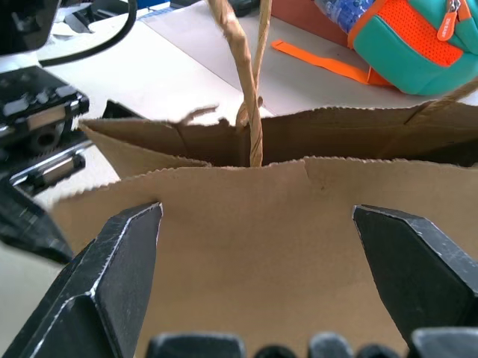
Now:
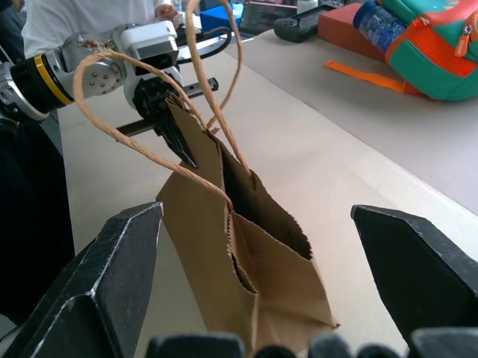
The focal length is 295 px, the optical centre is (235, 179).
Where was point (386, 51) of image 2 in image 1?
[349, 30]
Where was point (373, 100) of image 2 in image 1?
[334, 93]
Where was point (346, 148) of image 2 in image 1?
hidden
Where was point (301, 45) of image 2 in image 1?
[242, 20]
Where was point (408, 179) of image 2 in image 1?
hidden
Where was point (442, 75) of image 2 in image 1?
[420, 64]
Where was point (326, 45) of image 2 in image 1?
[272, 22]
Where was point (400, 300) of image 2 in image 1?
on the gripper
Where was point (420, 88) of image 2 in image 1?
[391, 79]
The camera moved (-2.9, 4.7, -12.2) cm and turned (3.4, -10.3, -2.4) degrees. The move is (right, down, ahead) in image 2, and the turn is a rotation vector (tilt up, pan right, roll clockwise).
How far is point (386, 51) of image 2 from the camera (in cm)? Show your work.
Same point in image 1: (349, 30)
Lens distortion: small
With the camera's turn undone = (349, 30) rotated by (-3.4, 10.3, 2.4) degrees = (417, 45)
Disparity in x = 417 - 386 = 31 px
Pixels from centre = 417 - 235 = 182 px
Depth = (focal length * move right - pixels from centre * move ahead) / disparity = (295 * (-2.9) - 182 * (-12.2)) / 31 = (-855.5 - (-2220.4)) / 31 = 1364.9 / 31 = 44.0 cm
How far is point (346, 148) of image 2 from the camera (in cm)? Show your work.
Same point in image 1: hidden, so can't triangulate
Estimated depth ~ 39.4 cm
